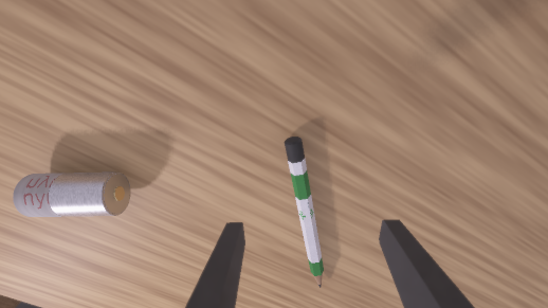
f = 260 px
Which one are the fingertips closer to: the pencil or the battery? -> pencil
With respect to the gripper, is the spot at pixel (x=26, y=40) located on the left or on the right? -> left
Homework: in the wrist camera image, how far above or below the gripper axis is the spot at pixel (x=26, y=40)? (in millimeters) Count down as positive. -> -76
